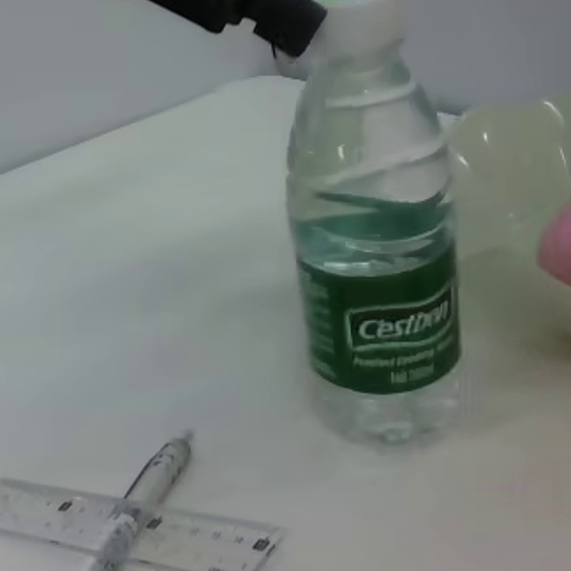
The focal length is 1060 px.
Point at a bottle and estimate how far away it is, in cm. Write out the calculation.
Position in the image: (367, 152)
Endpoints: (290, 218), (450, 203)
Apparent size = sqrt((450 - 290)**2 + (218 - 203)**2) = 161 px
Actual size ~ 5.6 cm
Distance from the camera = focal length * actual size / apparent size = 1060 * 5.6 / 161 = 36.9 cm
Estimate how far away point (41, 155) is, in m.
0.90
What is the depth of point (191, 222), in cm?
68.1
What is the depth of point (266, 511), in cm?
40.0
